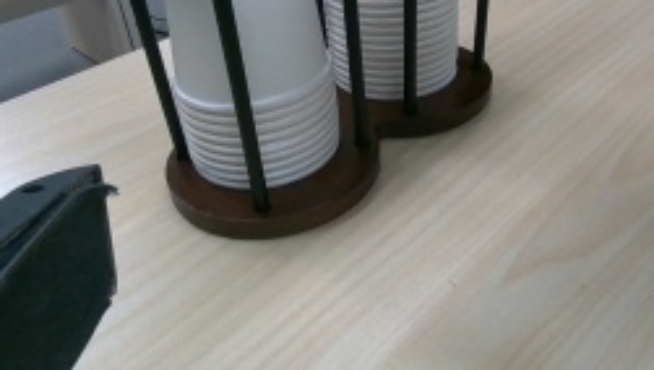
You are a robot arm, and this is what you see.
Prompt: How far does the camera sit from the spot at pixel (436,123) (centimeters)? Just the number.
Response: 29.9

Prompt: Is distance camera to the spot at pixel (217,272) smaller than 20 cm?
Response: No

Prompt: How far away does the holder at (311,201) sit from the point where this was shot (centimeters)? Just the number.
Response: 24.9

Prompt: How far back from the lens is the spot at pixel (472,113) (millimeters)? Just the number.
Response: 307

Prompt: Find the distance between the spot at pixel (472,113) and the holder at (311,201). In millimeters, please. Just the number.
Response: 114

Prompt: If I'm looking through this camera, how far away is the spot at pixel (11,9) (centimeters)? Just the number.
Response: 141.5

